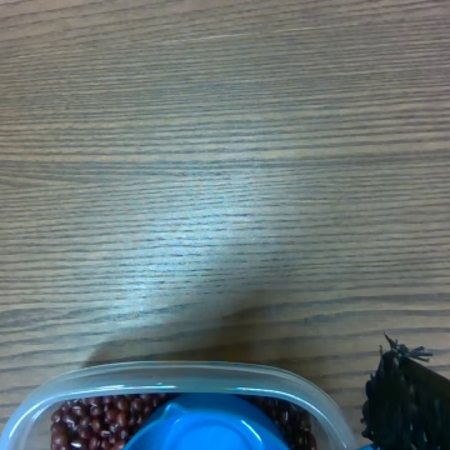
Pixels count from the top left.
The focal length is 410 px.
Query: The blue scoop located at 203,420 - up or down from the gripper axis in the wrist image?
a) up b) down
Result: b)
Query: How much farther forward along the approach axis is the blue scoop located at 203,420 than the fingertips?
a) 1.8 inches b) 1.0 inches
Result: a)
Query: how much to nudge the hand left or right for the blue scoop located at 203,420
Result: right 0.4 inches
